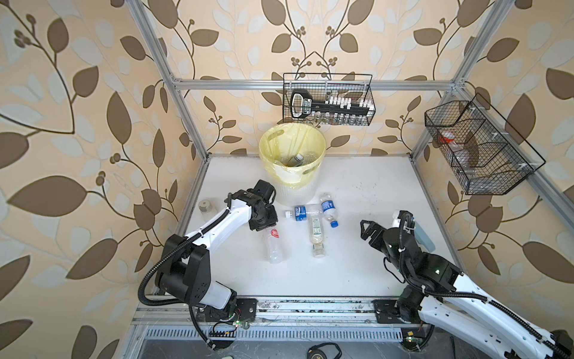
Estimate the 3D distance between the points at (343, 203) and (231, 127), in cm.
67.8
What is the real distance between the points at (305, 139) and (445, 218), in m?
0.736
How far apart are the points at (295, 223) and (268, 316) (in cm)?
35.5
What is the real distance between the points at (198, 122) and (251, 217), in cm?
72.0
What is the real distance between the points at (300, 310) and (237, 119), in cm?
86.7
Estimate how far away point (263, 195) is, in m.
0.683
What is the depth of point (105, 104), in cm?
64.0
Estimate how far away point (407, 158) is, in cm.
121.7
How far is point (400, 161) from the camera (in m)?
1.212
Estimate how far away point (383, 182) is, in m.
1.107
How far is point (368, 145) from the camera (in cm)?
120.9
